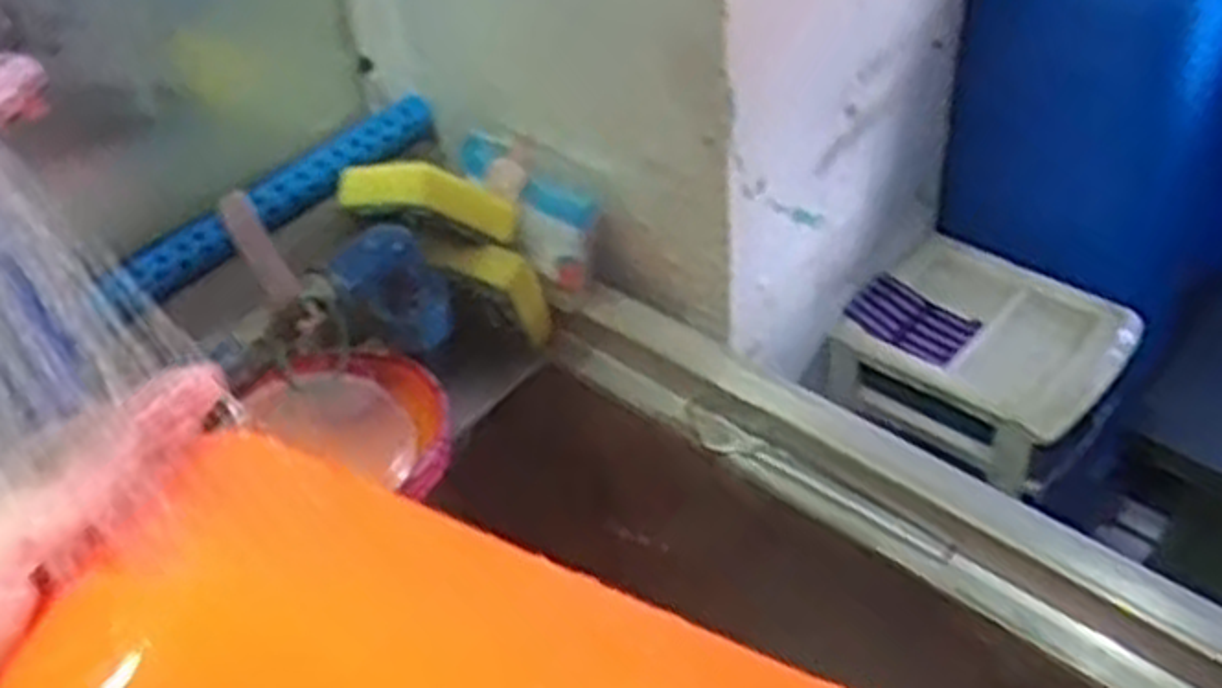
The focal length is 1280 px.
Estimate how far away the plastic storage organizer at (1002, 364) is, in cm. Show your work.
Endpoints: (853, 299), (1091, 428)
Physical span ≈ 18.3 cm
Apparent span = √((1091 − 853)² + (428 − 299)²) = 271 px
Distance = focal length × physical span ÷ apparent span = 1280 × 18.3 ÷ 271 = 86.4 cm
